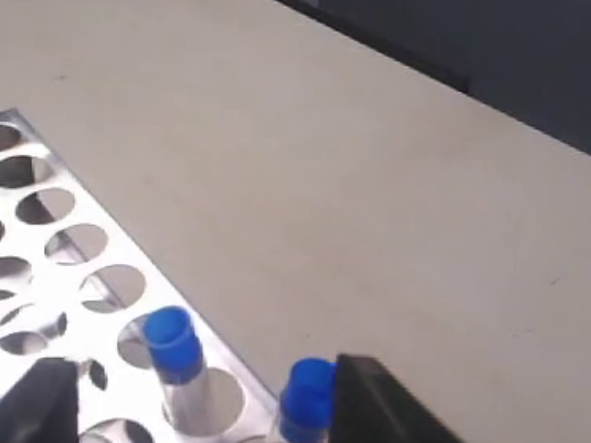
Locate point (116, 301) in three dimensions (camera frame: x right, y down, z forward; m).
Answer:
(-0.056, 0.025, 0.239)

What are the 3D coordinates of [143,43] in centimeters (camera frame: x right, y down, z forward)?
(-11.0, -13.0, 55.7)

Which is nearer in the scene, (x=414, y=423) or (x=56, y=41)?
(x=414, y=423)

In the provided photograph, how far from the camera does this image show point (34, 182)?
10.86 inches

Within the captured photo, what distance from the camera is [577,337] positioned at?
0.34m

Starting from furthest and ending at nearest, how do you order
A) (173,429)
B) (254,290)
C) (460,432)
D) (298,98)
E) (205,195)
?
1. (298,98)
2. (205,195)
3. (254,290)
4. (460,432)
5. (173,429)

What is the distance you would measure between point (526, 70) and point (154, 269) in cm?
69.7

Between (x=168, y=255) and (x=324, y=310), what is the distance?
8.0 centimetres

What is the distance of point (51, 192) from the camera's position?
27.0cm

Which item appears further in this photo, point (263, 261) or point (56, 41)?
point (56, 41)

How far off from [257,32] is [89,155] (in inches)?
7.54

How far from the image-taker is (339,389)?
0.11 meters

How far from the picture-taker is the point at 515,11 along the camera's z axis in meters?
0.83

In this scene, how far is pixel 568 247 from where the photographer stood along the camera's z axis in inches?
15.25

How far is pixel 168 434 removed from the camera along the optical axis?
0.617ft

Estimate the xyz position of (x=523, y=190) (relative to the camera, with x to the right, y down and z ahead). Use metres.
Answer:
(0.117, -0.016, 0.423)

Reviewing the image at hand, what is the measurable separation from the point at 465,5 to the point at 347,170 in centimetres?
52.3

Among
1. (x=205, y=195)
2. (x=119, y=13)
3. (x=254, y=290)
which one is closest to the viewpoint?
(x=254, y=290)

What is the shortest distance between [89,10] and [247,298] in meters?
0.36

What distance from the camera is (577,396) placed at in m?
0.32

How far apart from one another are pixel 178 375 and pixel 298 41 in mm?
425

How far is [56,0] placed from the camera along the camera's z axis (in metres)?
0.62

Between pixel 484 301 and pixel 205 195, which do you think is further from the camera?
pixel 205 195
